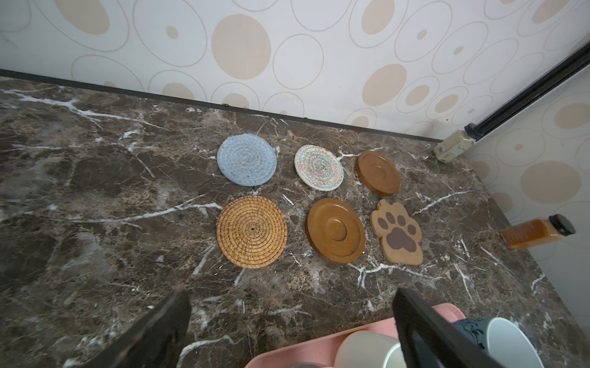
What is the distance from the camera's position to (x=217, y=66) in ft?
1.284

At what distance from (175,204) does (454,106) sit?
28.97 inches

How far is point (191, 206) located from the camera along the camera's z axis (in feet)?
0.999

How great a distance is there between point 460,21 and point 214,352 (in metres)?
0.653

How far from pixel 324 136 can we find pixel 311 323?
0.347 meters

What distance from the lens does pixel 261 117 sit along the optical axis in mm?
443

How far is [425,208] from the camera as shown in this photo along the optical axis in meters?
0.472

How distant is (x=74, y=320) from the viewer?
0.210m

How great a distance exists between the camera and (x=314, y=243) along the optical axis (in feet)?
1.077

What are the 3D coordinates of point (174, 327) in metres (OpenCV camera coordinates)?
(-0.045, 0.051, 0.078)

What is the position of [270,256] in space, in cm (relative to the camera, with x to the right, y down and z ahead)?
(-3.2, 9.9, 30.0)

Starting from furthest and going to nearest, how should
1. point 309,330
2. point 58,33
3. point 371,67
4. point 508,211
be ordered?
point 508,211, point 371,67, point 58,33, point 309,330

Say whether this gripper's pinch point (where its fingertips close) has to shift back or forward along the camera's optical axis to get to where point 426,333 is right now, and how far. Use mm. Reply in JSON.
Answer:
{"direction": "back", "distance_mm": 18}

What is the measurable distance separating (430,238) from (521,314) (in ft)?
0.713

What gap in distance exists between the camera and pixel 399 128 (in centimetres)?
62.9

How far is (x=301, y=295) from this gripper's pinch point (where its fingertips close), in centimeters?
22.2

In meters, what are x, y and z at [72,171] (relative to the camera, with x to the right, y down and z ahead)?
(-0.294, -0.015, 0.275)

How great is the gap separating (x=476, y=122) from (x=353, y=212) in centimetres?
60.0

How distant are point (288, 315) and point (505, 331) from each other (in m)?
0.266

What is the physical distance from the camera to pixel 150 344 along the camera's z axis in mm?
66

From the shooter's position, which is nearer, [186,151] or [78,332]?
[78,332]

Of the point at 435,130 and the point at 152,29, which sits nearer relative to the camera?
the point at 152,29

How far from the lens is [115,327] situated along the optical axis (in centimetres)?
21.7

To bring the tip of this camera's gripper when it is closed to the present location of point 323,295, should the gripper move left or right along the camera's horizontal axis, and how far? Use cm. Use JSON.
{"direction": "right", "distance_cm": 4.5}

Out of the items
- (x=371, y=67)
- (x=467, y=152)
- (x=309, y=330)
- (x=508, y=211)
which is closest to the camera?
(x=309, y=330)

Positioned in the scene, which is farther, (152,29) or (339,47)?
(339,47)

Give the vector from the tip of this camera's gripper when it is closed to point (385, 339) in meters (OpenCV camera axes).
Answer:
(0.105, 0.113, 0.138)
